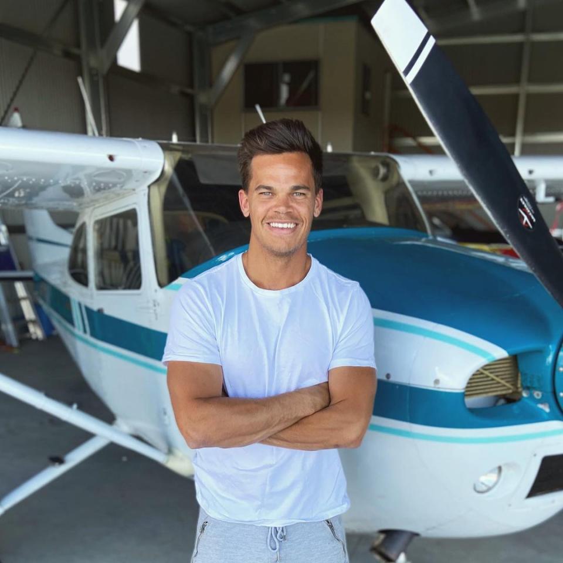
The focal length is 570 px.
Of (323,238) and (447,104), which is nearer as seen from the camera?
(447,104)

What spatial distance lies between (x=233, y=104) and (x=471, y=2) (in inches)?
269

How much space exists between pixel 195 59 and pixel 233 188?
41.0 feet

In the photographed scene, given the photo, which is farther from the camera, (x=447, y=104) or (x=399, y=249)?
(x=399, y=249)

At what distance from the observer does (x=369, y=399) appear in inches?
57.7

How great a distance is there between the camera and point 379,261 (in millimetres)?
2107

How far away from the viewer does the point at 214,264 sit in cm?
226

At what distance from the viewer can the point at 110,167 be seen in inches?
95.3

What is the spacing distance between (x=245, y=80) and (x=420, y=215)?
12.6m

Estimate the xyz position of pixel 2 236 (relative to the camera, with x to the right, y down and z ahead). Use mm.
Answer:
(-4150, -668, 8477)

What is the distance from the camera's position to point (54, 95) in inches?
390

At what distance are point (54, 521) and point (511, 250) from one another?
7.49 meters

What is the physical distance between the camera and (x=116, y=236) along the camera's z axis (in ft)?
9.71

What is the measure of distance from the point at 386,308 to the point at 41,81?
9.58 meters

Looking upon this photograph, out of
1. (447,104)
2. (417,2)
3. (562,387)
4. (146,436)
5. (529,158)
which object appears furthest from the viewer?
(417,2)

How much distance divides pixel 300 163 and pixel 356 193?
1.48 m

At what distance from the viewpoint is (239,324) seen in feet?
4.73

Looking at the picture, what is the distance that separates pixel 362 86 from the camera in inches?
572

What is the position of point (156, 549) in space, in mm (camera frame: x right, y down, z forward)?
(-627, 1347, 2865)

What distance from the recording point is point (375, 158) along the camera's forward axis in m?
3.07

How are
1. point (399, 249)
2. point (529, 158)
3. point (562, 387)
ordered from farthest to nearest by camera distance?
point (529, 158) → point (399, 249) → point (562, 387)

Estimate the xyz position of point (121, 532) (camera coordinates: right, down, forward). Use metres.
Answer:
(-0.85, 1.33, 3.02)

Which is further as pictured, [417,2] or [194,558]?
[417,2]
